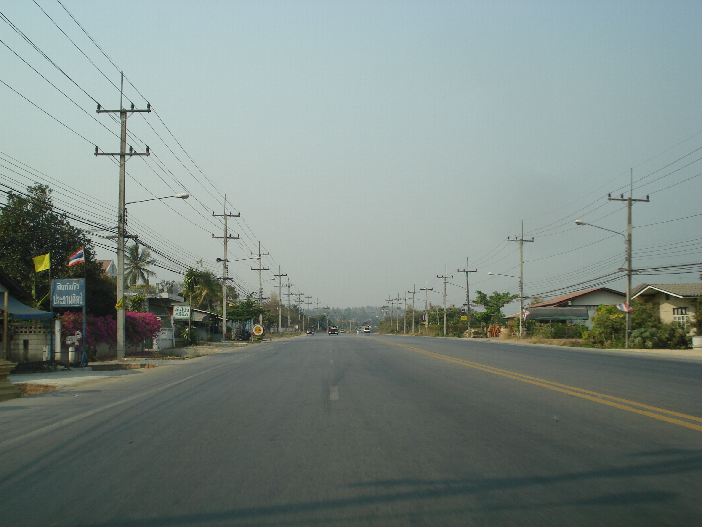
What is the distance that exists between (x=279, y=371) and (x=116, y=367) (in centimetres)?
871

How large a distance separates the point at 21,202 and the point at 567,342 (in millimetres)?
40618

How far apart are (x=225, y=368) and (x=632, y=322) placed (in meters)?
32.1

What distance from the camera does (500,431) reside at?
707 cm

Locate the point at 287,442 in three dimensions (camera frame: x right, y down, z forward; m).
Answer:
(-0.81, 2.28, 6.62)

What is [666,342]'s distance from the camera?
3512 cm

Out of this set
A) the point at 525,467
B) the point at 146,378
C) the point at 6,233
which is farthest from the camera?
the point at 6,233

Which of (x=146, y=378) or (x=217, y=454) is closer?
(x=217, y=454)

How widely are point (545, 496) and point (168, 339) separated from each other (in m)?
36.4

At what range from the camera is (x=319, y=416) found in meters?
8.41

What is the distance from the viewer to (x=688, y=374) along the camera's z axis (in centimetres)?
1492

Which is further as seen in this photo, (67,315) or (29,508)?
(67,315)

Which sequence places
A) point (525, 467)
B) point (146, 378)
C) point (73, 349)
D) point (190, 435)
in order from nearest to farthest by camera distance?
point (525, 467), point (190, 435), point (146, 378), point (73, 349)

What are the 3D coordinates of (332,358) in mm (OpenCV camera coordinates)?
(-766, 3996, 21953)

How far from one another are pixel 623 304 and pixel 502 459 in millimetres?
34012

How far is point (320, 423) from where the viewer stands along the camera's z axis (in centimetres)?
786

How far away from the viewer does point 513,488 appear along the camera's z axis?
478 centimetres

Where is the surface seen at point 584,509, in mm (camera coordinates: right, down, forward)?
(1929, 2024, 4293)

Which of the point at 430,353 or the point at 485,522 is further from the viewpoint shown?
the point at 430,353

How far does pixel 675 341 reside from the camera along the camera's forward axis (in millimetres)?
34688

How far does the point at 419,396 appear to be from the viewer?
10.5 meters

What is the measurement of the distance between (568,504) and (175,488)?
3541mm

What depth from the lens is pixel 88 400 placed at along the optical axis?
36.4 ft
